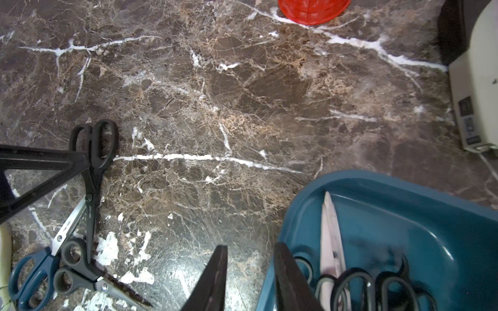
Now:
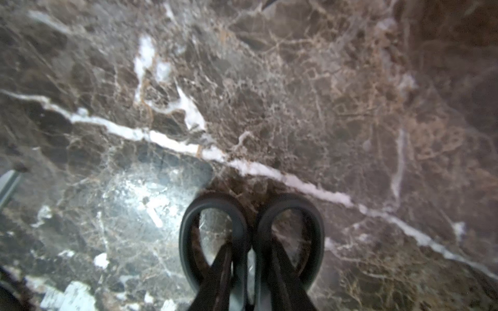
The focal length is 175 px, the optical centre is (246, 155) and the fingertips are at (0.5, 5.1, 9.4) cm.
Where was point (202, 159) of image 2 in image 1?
[154, 159]
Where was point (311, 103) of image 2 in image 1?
[186, 127]
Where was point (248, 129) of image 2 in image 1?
[167, 143]
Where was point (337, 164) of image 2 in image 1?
[201, 144]
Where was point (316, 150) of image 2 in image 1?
[192, 142]
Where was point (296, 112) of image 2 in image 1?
[182, 131]
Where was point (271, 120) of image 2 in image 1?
[174, 137]
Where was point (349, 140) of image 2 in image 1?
[203, 134]
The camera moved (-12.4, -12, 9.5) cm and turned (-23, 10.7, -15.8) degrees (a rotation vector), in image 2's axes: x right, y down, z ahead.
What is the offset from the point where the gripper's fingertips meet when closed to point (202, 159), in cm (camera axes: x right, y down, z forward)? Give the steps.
In image 1: (154, 159)
Lens distortion: small
Corrected for the turn = (154, 159) rotated by (23, -10.7, 15.8) degrees = (107, 43)
Shift in y = 43 - 159 = -116 px
Pixels from centre = 43 - 155 = -112 px
Depth = (focal length * move down - pixels from centre * move ahead) / shift = (175 * (-12) - (-112) * 9.5) / (-116) = (-2100 - (-1064)) / (-116) = -1036 / (-116) = 8.9 cm
Right of the camera = (x - centre x) * depth / focal length = (202 - 246) * 8.9 / 175 = -2.2 cm
Down from the camera = (y - centre y) * depth / focal length = (159 - 155) * 8.9 / 175 = 0.2 cm
Offset = (right, down, depth) - fingertips = (-2.2, 0.2, 8.9) - (0.5, 5.1, 9.4) = (-2.7, -4.9, -0.5) cm
Between the fingers? no
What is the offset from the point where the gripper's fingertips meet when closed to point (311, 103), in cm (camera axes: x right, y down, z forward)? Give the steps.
In image 1: (186, 127)
Lens distortion: small
Corrected for the turn = (186, 127) rotated by (23, -10.7, 15.8) degrees = (155, 12)
Shift in x = 155 - 311 = -156 px
Pixels from centre = 155 - 246 = -91 px
Depth = (focal length * move right - pixels from centre * move ahead) / shift = (175 * (-12.4) - (-91) * 9.5) / (-156) = (-2170 - (-864.5)) / (-156) = -1305.5 / (-156) = 8.4 cm
Right of the camera = (x - centre x) * depth / focal length = (311 - 246) * 8.4 / 175 = 3.1 cm
Down from the camera = (y - centre y) * depth / focal length = (103 - 155) * 8.4 / 175 = -2.5 cm
Offset = (right, down, depth) - fingertips = (3.1, -2.5, 8.4) - (0.5, 5.1, 9.4) = (2.6, -7.6, -1.0) cm
Between the fingers? no
